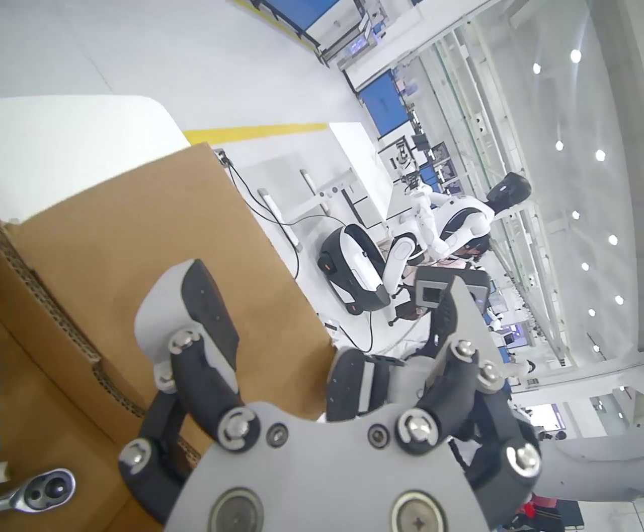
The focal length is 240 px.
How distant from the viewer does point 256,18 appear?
268.3 centimetres

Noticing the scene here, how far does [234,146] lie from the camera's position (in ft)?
5.359

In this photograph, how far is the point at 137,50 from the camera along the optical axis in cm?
123.4

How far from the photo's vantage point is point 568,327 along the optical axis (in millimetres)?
5378

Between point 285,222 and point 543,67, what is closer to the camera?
point 285,222

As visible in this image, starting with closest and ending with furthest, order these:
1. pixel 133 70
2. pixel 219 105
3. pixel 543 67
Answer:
pixel 133 70, pixel 219 105, pixel 543 67

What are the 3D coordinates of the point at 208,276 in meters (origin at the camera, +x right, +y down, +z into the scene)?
(-0.056, 0.005, 0.111)

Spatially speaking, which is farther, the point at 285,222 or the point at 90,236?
the point at 285,222

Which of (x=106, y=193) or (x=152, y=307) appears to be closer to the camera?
(x=152, y=307)

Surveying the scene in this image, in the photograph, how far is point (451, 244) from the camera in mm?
1438

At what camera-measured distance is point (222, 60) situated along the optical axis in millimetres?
1900

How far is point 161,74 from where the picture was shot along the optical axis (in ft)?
4.363

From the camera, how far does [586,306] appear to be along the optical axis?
507.9 centimetres

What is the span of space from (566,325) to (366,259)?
6649mm

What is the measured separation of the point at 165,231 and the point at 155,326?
0.089 metres

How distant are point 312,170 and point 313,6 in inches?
109.74

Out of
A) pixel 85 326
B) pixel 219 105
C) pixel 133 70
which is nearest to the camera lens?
pixel 85 326

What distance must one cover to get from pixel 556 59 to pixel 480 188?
2717mm

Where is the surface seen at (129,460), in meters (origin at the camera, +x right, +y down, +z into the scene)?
(-0.054, 0.053, 0.060)

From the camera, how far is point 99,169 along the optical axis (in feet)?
0.983

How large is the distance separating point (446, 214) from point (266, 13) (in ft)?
11.949

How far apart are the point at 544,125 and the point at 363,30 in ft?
13.274

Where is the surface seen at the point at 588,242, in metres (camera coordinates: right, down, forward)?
(5.607, -0.510, 4.762)
